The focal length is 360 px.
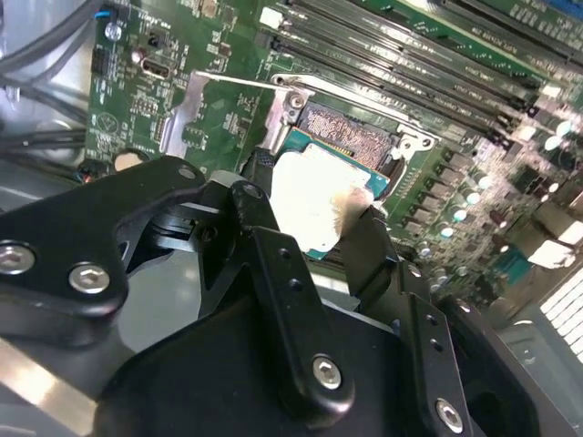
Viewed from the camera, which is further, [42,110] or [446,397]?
[42,110]

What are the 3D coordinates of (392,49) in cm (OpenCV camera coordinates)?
(5.3, -8.6, 18.5)

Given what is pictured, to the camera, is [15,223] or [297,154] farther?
[297,154]

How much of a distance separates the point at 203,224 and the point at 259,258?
30mm

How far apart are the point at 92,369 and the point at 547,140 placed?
0.801ft

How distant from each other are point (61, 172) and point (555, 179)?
1.047ft

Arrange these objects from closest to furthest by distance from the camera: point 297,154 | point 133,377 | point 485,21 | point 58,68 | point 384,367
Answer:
point 133,377 < point 384,367 < point 297,154 < point 485,21 < point 58,68

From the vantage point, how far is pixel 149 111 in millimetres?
205

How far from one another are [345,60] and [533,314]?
208mm

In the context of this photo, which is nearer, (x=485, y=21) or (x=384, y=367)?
(x=384, y=367)

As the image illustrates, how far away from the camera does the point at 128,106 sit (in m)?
0.204

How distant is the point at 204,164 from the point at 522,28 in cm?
18.4

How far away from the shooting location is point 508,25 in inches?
6.92

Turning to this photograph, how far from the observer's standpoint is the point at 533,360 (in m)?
0.215

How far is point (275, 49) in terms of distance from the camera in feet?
0.610

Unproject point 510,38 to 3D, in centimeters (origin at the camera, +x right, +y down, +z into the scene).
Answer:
(11.1, -9.0, 18.0)

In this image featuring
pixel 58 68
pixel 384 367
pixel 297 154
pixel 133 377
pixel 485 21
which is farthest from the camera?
pixel 58 68

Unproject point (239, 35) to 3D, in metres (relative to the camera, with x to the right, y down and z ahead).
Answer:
(-0.026, -0.093, 0.184)

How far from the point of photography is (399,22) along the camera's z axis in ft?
0.568

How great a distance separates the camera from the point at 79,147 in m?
0.228

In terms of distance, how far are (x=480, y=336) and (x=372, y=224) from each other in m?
0.054

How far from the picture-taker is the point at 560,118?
203 millimetres

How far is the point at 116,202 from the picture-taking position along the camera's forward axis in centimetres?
7.9
